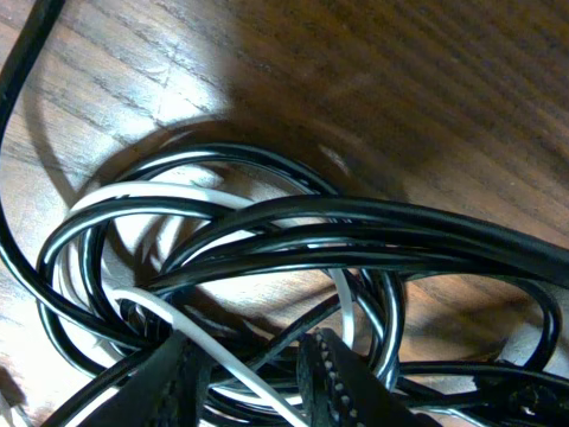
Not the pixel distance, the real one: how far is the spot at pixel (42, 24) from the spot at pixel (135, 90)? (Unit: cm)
approx 2 cm

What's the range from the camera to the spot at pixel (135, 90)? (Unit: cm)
I'd estimate 9 cm.

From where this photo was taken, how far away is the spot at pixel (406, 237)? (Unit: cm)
The depth is 8 cm.

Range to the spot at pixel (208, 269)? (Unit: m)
About 0.09 m from the camera.

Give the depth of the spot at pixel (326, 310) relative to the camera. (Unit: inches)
5 in or so.

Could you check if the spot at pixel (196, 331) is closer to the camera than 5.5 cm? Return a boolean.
False

